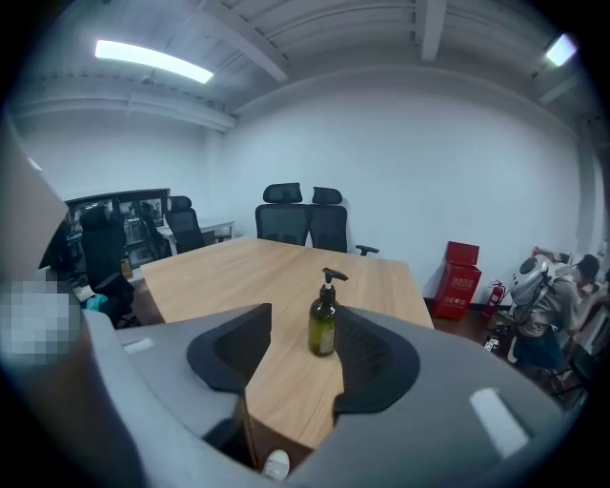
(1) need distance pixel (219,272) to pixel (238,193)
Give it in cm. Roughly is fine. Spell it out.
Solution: One hundred sixty-four centimetres.
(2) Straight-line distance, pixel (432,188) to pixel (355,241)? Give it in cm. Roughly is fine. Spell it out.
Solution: Eighty-seven centimetres.
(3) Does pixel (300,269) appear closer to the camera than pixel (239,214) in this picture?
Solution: Yes.
